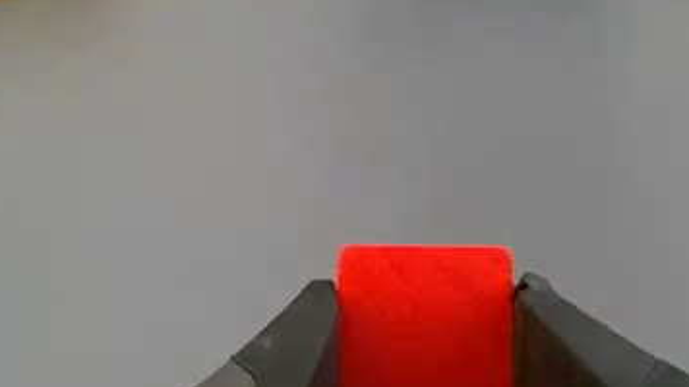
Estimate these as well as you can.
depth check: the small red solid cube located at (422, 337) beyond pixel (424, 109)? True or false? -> false
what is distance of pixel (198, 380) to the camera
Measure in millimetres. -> 235mm
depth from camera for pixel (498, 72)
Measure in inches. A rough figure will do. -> 14in
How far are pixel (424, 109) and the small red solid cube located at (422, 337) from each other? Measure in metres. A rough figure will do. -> 0.24m
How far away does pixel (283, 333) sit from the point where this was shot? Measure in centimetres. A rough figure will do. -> 8cm
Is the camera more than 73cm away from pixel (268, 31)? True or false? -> false
